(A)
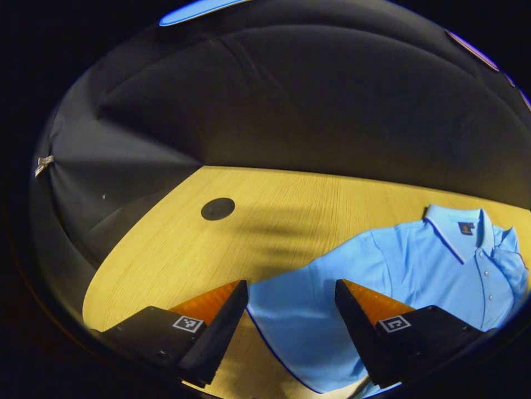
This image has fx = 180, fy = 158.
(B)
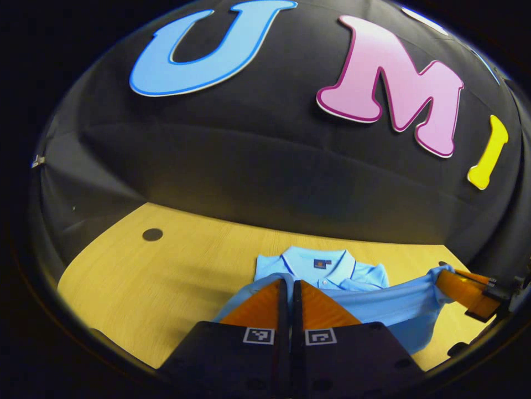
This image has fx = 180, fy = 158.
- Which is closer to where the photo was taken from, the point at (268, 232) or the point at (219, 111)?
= point at (219, 111)
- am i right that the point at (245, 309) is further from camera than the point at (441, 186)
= No.
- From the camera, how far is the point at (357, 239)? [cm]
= 40.0
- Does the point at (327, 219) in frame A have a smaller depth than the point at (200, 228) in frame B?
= Yes.
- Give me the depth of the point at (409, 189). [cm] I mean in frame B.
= 29.3
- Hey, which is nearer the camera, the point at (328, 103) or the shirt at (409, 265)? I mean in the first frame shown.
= shirt at (409, 265)
